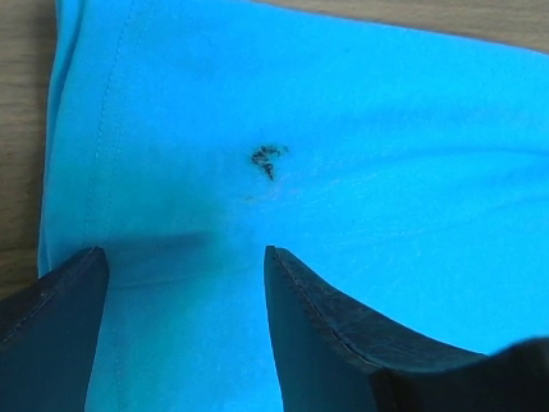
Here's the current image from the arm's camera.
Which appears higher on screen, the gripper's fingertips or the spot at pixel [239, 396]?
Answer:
the gripper's fingertips
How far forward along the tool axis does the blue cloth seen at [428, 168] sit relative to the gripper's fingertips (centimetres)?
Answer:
5.1
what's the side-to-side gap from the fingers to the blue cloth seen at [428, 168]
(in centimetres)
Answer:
right 9.4
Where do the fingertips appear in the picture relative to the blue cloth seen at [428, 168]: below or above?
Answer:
below
